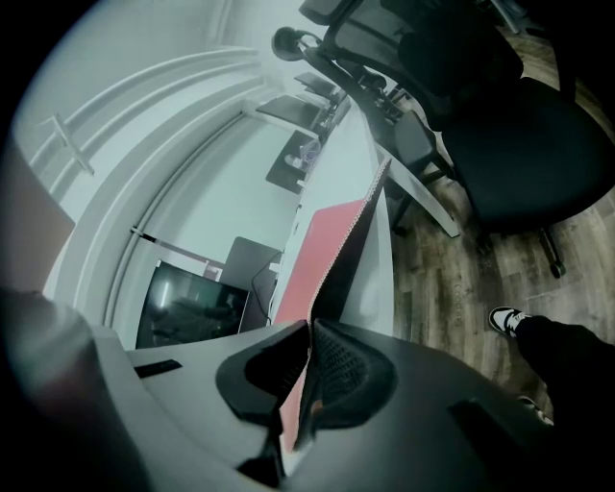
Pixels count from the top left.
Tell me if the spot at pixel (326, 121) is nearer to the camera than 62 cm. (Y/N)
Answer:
N
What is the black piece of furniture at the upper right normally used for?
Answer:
It is a chair, normally used for sitting on.
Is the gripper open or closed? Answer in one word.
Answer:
Closed
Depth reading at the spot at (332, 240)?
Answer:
29.9 cm
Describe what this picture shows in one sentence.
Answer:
A fisheye view from a gripper shows its black fingers pinching a thin, pinkish-red sheet-like item with a dark other side, in a room with a white table, black office chairs, screens and a wood-look floor, with someone's leg and shoe at the lower right.
